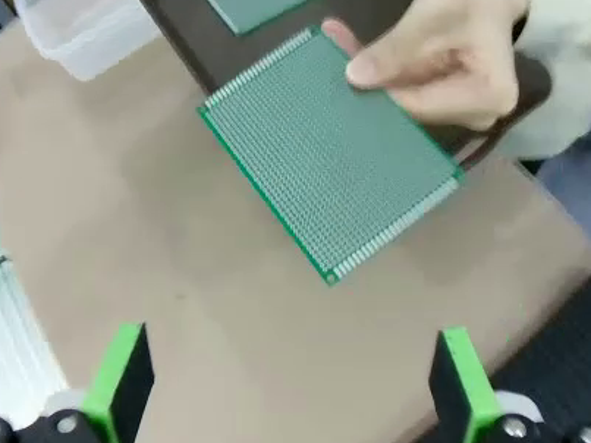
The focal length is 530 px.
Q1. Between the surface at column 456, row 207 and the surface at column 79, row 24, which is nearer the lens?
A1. The surface at column 456, row 207.

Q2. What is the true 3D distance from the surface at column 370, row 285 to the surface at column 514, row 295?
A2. Estimated: 6.3 inches.

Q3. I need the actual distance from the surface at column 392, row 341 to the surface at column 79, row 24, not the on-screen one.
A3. About 27.1 inches.

